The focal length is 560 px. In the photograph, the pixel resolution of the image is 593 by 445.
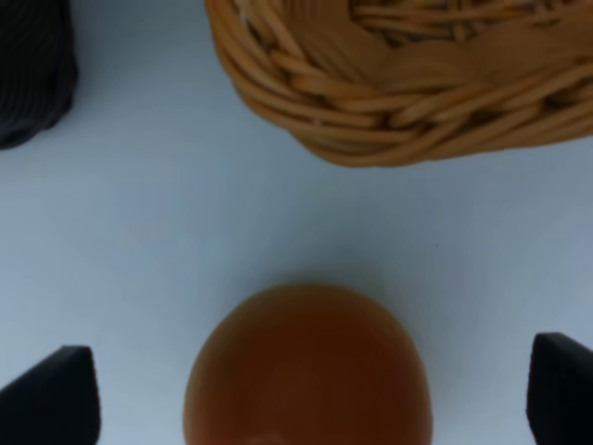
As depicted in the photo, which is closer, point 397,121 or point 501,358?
point 397,121

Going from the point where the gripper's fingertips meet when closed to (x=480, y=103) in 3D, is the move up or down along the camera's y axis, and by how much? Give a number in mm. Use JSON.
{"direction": "up", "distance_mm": 60}

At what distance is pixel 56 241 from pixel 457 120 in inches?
5.53

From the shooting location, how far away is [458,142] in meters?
0.14

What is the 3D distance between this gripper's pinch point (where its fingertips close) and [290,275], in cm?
7.4

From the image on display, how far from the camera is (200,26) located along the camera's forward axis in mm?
201

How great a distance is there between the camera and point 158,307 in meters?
0.20

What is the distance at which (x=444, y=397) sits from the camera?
0.611ft

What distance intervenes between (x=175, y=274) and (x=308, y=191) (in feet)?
0.18

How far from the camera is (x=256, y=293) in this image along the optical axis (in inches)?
7.03

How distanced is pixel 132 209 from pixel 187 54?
0.190 ft

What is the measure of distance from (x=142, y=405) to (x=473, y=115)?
14.0cm

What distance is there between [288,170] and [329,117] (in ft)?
0.21

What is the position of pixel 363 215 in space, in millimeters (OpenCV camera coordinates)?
(22, -3, 193)

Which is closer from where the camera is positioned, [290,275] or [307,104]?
[307,104]

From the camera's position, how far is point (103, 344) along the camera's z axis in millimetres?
195

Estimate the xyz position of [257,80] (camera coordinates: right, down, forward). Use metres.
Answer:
(-0.011, -0.038, 0.149)

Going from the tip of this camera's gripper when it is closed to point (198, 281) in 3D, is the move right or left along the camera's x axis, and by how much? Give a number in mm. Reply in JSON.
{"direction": "left", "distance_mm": 37}

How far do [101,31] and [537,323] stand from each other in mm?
180

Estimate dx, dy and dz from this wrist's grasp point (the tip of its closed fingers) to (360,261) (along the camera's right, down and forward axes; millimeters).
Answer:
(19, -17, 72)

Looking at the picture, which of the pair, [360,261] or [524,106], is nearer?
[524,106]

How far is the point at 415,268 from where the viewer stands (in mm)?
190

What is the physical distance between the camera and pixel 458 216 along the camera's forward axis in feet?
0.63

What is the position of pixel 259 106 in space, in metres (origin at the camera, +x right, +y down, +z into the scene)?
(-0.010, -0.031, 0.149)

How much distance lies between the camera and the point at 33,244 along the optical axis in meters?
0.20
